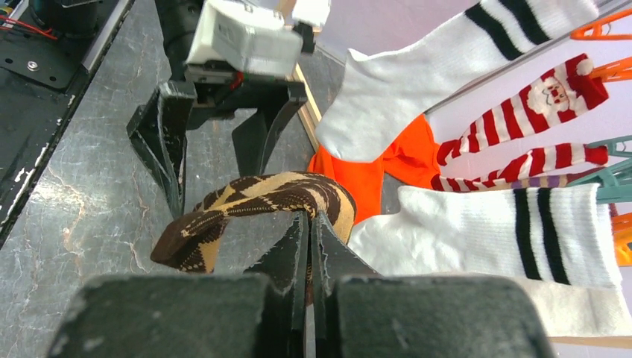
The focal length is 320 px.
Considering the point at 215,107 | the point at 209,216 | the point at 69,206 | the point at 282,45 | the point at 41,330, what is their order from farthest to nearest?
the point at 69,206 → the point at 41,330 → the point at 215,107 → the point at 282,45 → the point at 209,216

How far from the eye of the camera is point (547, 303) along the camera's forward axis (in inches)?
9.36

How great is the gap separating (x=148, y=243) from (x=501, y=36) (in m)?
0.414

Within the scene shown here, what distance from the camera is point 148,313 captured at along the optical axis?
0.031 meters

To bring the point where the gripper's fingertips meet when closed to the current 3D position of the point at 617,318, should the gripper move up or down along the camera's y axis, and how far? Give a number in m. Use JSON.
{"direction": "down", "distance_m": 0.078}

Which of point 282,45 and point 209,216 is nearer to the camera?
point 209,216

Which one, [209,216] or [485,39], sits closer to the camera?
[209,216]

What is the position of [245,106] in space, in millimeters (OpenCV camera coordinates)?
(-59, -63, 276)

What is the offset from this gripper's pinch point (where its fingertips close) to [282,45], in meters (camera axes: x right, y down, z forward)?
(-0.017, -0.094, 0.035)

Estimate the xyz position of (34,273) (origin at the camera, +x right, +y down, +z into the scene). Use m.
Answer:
(-0.285, 0.095, 0.325)

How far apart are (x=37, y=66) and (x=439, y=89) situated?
44.2cm

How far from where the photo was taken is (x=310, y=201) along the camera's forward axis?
145 mm

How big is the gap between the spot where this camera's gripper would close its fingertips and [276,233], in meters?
0.366

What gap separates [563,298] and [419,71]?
20.0 cm

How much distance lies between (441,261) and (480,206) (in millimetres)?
76

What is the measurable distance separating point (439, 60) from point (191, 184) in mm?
350

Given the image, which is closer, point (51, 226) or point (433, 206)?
point (433, 206)

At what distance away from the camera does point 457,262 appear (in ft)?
0.948

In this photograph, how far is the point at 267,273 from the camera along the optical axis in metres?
0.077

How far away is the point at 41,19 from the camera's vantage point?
38.0cm

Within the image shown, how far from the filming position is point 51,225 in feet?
1.130

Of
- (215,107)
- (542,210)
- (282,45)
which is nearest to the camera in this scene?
(282,45)

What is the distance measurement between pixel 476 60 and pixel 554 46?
2.107 feet

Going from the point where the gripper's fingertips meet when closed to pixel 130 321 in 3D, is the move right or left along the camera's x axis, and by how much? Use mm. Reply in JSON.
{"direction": "left", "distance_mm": 16}

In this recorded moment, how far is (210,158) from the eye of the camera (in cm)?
47.6

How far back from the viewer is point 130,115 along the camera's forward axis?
1.399 feet

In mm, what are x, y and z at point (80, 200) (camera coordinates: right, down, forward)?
(-269, 23, 366)
